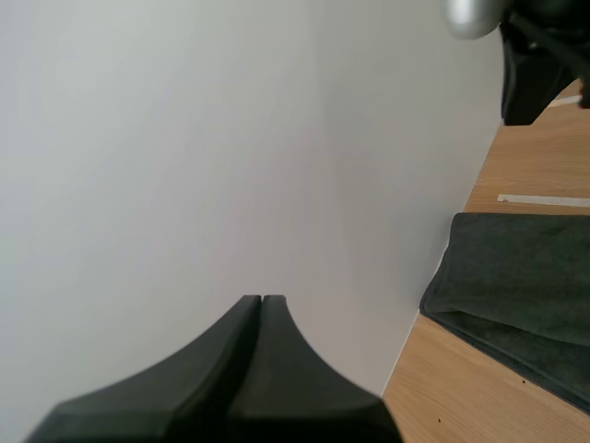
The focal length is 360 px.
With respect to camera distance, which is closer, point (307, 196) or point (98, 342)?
point (98, 342)

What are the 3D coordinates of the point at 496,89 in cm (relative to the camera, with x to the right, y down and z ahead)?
(33.9, -22.7, 61.8)

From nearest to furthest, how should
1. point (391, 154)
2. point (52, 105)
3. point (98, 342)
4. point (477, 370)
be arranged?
point (52, 105)
point (98, 342)
point (477, 370)
point (391, 154)

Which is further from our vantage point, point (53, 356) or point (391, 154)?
point (391, 154)

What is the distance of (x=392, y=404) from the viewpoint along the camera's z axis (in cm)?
57.3

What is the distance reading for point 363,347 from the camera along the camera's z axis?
0.576 meters

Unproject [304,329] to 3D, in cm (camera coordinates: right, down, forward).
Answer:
(0.5, 16.1, 52.6)

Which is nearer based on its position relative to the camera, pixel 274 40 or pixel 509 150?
pixel 274 40

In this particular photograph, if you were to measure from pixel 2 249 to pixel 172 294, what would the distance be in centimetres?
17.8

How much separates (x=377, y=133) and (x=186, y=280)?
0.340m

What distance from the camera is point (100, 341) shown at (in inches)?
16.31

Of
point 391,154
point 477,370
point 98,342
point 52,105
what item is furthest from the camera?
point 391,154

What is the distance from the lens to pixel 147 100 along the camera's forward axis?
0.403 metres

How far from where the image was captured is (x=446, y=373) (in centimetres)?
51.6

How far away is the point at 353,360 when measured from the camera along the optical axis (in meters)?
0.570

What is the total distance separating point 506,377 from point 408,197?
28.1cm

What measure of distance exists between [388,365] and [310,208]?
31.0cm

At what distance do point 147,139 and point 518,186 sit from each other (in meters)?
0.528

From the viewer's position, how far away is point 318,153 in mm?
500

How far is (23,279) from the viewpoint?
375 millimetres

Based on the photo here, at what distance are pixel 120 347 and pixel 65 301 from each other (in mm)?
82

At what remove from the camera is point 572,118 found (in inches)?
20.26

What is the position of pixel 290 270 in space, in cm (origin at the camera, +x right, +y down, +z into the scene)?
(-1.5, 7.2, 50.6)
